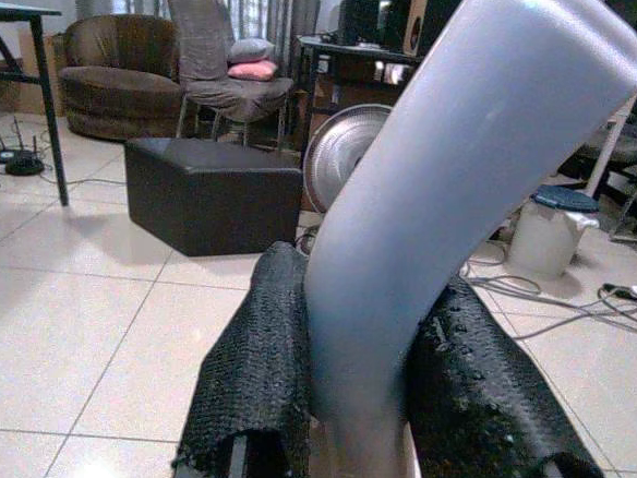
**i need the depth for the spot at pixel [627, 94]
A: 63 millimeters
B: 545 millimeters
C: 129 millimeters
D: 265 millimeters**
A

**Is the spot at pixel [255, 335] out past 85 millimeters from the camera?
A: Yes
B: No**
B

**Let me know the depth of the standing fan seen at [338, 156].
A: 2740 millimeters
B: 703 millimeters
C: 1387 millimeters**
C

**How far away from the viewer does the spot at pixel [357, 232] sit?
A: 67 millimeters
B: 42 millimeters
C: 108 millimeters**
A

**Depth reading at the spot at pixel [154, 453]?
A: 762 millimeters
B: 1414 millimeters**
A

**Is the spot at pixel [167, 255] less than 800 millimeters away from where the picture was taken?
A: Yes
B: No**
B

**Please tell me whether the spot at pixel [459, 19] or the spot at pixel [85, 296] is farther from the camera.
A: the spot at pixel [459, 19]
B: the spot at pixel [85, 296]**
B

